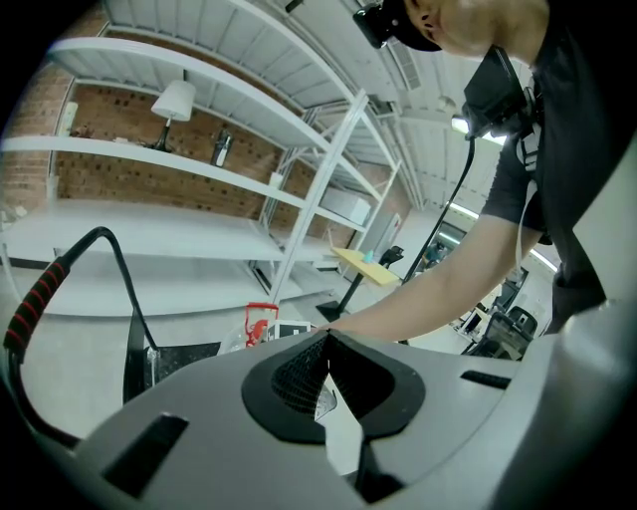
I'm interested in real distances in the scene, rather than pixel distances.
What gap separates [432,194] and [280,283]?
507.7 centimetres

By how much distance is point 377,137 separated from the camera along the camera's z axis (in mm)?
1189

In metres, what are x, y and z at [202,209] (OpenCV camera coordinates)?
(-1.105, -0.410, 1.124)

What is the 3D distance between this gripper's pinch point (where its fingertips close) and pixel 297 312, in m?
1.605

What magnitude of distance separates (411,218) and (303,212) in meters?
5.404

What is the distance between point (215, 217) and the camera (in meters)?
1.130

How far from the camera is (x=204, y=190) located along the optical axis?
3.489ft

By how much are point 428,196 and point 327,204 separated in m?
4.435

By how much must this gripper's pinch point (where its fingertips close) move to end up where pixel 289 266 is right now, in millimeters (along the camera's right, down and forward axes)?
(-307, 48, 1159)

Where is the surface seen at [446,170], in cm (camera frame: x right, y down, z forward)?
(263.0, -180.6, 246.2)

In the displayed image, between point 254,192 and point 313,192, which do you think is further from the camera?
point 254,192

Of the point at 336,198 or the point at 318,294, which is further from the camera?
the point at 318,294

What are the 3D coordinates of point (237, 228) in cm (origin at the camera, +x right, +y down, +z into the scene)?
(-72.2, -21.7, 114.6)

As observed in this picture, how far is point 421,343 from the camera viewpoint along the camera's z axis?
1.893 meters

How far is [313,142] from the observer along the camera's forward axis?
3.056 ft

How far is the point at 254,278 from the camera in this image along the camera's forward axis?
1458 mm

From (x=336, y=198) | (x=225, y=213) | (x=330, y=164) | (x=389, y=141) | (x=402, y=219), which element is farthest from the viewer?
(x=402, y=219)

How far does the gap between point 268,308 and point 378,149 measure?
5.921 ft

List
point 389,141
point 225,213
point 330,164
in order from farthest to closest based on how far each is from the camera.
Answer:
point 389,141 → point 225,213 → point 330,164

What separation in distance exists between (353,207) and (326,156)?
2.214 feet

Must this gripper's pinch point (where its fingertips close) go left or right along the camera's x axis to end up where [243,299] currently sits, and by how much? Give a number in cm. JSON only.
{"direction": "left", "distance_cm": 68.0}

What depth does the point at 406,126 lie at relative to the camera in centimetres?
190.7

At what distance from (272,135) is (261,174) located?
0.414 meters

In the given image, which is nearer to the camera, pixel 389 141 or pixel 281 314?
pixel 281 314

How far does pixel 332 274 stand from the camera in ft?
9.887

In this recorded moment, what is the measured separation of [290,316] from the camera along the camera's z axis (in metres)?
1.477

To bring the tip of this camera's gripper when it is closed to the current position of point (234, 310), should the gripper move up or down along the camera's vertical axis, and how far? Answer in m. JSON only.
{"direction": "down", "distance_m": 0.451}
